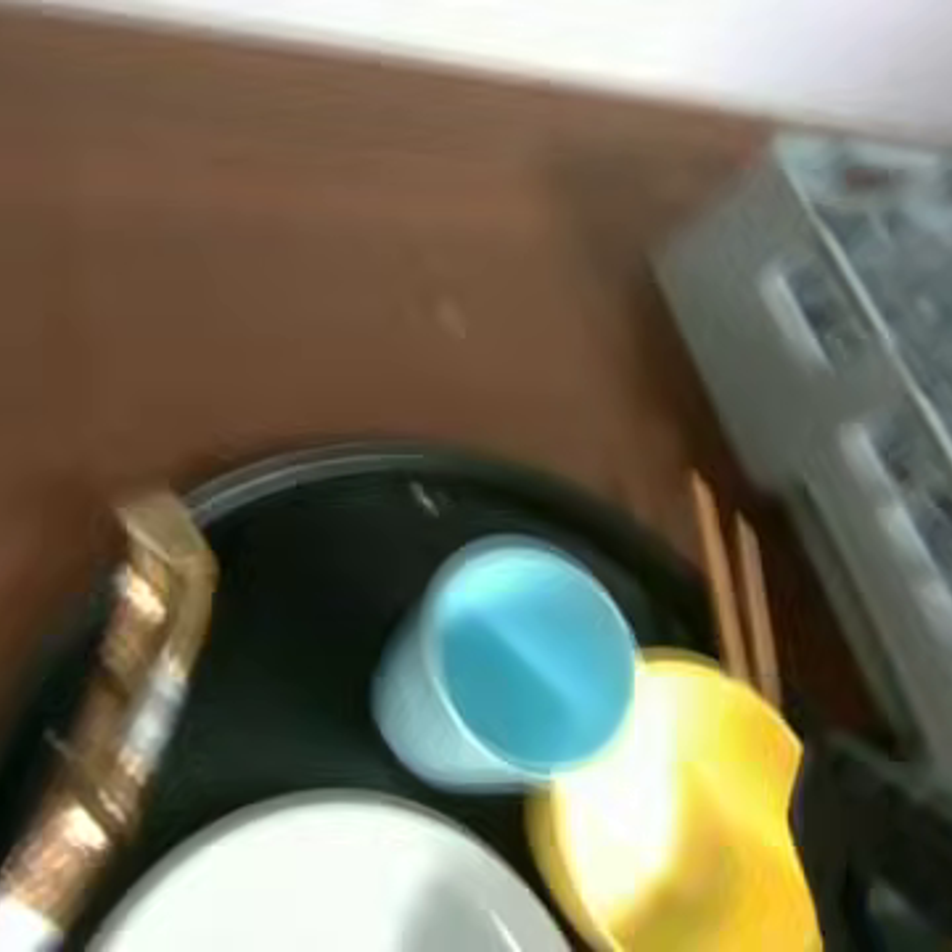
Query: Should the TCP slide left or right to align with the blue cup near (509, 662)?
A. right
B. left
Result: A
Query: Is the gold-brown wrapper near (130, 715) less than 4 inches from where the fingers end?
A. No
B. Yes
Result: A
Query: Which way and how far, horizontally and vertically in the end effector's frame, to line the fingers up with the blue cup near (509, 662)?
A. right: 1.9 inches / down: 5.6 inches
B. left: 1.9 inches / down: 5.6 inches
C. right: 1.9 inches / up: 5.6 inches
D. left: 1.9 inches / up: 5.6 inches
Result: A
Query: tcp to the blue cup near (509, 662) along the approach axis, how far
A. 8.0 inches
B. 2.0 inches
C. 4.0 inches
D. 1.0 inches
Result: A
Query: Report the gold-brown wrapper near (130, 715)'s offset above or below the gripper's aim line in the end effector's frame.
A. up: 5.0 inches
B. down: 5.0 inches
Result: B
